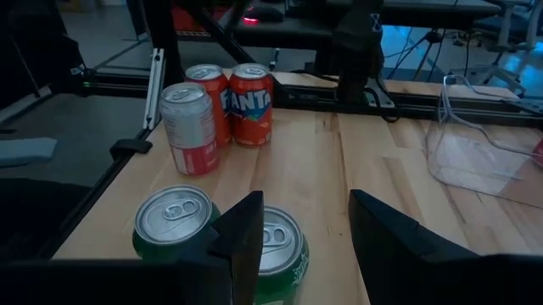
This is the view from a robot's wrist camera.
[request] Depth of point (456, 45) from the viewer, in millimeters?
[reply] Somewhere near 3469 mm.
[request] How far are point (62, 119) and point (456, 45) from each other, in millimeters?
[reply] About 4289 mm.
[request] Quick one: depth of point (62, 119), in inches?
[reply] 78.7 in from the camera.
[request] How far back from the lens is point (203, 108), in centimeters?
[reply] Its depth is about 34.6 cm.
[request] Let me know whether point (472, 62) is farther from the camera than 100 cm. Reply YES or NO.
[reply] YES
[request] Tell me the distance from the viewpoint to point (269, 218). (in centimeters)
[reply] Point (269, 218) sits about 19.9 cm away.
